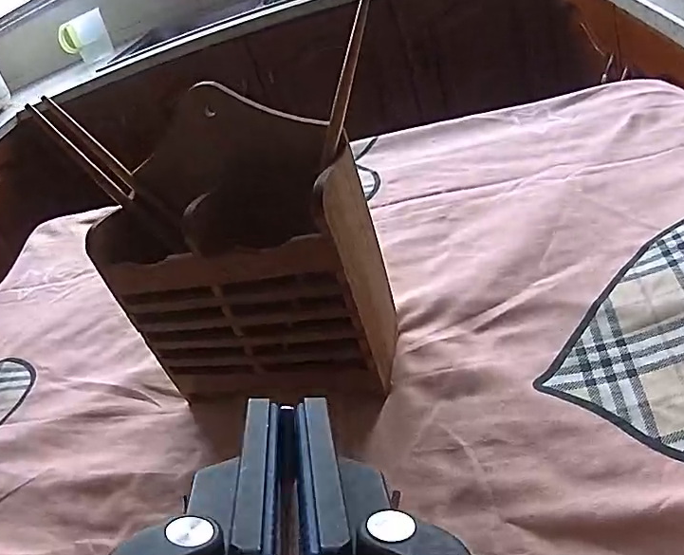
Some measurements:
The distance between the lens and the surface at column 262, row 368 is 34 cm.
From the lens, the surface at column 596, row 243 is about 38 cm away.
From the viewpoint of this photo, the surface at column 501, row 47 is 124 cm away.
The surface at column 180, row 193 and the surface at column 308, row 139 sit about 9 cm from each other.
The surface at column 162, row 453 is at a depth of 34 cm.
